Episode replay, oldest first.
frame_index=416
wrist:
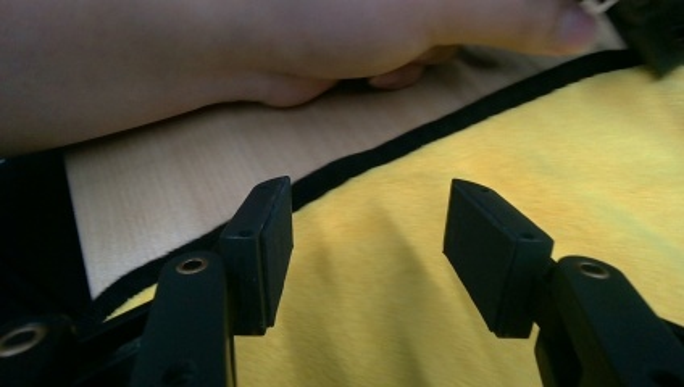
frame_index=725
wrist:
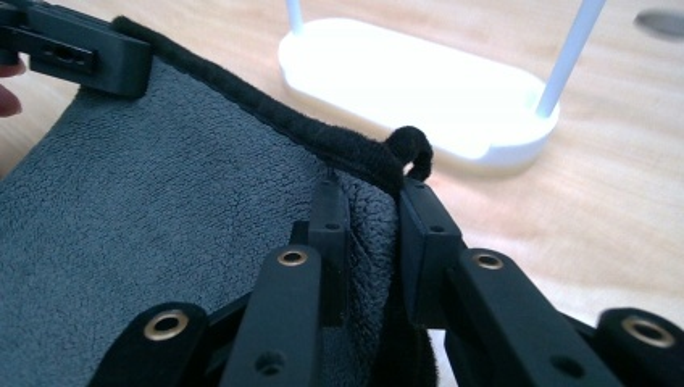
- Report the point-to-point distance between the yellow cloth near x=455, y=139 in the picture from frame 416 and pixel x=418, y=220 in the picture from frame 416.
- 4.7 centimetres
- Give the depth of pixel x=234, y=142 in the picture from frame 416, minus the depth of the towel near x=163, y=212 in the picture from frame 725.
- 2.8 centimetres
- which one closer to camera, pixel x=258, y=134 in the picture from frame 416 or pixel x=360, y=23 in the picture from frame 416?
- pixel x=360, y=23 in the picture from frame 416
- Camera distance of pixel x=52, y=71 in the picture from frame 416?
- 11.4 centimetres
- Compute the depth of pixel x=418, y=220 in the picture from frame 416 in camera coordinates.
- 14.1 centimetres
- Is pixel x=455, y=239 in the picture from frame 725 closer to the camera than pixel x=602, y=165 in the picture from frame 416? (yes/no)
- yes
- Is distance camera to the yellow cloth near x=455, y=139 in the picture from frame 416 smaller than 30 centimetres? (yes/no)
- yes
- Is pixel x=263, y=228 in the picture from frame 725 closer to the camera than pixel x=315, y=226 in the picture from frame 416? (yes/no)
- yes
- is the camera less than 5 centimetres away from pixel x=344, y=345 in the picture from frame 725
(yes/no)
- no
